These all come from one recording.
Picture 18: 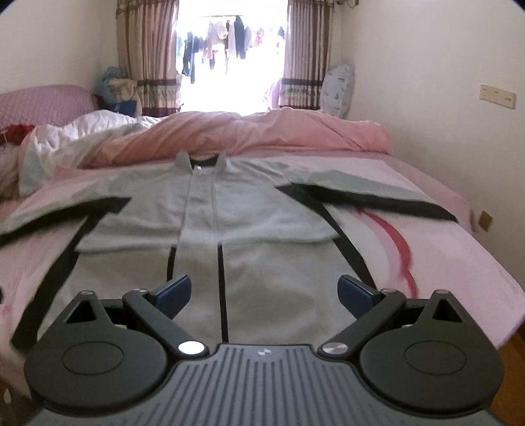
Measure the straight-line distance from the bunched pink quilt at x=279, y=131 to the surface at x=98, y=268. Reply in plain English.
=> About 90.4 cm, straight-line.
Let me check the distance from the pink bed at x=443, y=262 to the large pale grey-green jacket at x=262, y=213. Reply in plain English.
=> Approximately 36.3 cm.
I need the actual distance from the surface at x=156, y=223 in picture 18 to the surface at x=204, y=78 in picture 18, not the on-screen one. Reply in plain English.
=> Somewhere around 333.4 cm.
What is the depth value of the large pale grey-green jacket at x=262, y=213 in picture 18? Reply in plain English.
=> It's roughly 47.2 cm from the lens.
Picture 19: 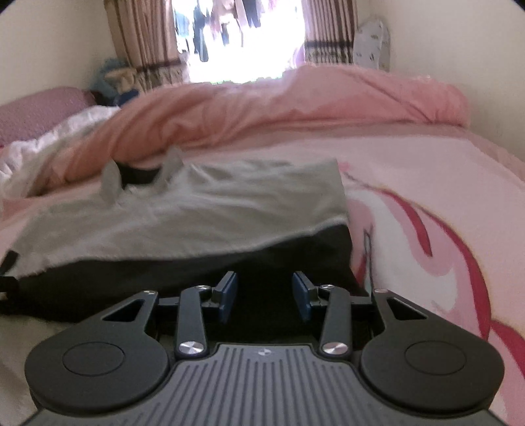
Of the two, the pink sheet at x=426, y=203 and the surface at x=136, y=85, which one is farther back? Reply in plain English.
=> The surface at x=136, y=85, it's more distant.
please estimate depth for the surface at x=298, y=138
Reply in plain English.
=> 49.7 cm, roughly.
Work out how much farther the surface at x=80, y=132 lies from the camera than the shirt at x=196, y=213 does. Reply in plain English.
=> 40.2 cm.
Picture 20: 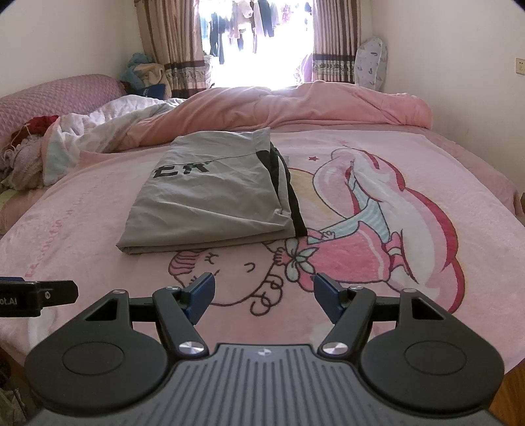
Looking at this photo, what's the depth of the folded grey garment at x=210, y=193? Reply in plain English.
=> 39.4 cm, roughly.
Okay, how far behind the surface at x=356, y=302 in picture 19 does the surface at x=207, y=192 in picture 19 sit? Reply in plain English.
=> It's 17.8 cm deeper.
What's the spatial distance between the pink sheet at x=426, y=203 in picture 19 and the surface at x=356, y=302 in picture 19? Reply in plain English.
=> Somewhere around 23.5 cm.
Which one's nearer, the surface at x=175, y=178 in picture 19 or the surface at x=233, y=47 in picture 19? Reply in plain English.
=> The surface at x=175, y=178 in picture 19 is in front.
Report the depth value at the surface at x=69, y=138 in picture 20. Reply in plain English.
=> Approximately 75.1 cm.
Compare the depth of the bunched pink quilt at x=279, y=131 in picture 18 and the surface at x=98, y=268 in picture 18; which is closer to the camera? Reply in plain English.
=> Going with the surface at x=98, y=268 in picture 18.
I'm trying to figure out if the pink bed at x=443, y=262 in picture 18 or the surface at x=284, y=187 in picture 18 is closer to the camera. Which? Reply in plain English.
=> The closer one is the pink bed at x=443, y=262 in picture 18.
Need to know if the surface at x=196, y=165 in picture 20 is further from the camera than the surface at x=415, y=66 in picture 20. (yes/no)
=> no
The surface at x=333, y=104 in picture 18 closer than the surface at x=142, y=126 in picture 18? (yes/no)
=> no
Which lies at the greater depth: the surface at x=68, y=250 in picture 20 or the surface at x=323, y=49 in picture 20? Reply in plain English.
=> The more distant is the surface at x=323, y=49 in picture 20.
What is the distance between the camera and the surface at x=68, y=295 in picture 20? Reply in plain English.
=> Approximately 12.6 cm.
